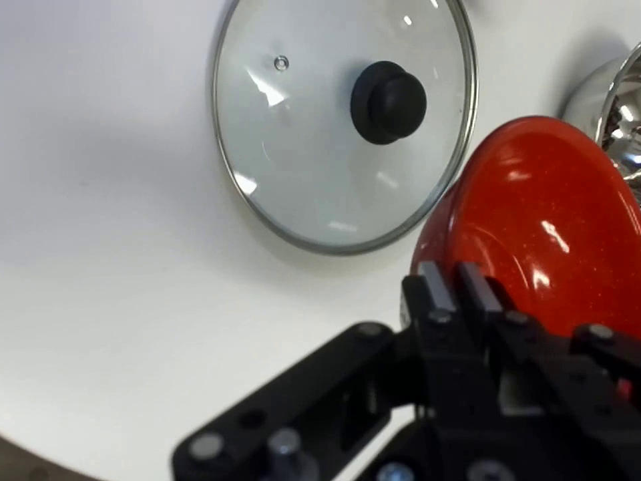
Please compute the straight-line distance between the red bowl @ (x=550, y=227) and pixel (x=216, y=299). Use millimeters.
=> Around 235 mm
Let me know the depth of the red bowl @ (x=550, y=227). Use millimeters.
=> Around 246 mm
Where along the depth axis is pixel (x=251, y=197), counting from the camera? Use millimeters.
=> Around 360 mm
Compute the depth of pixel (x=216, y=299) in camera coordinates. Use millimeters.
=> Around 367 mm
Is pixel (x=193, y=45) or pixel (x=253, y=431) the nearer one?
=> Pixel (x=253, y=431)
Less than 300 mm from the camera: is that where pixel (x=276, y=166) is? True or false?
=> False
